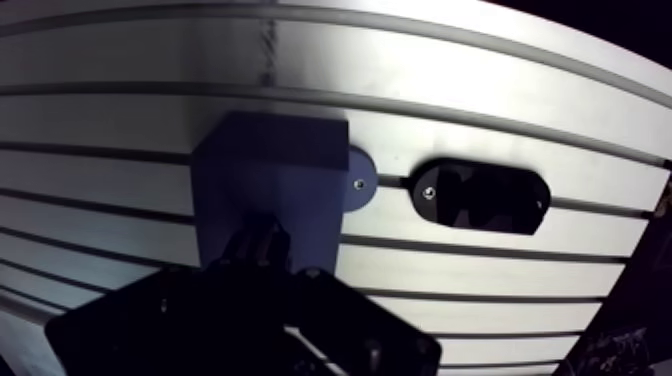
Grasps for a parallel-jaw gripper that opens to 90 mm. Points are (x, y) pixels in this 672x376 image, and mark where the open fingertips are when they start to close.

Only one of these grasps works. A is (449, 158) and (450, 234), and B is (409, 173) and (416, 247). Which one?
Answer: A

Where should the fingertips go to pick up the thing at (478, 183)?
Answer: [[472, 238], [508, 144]]

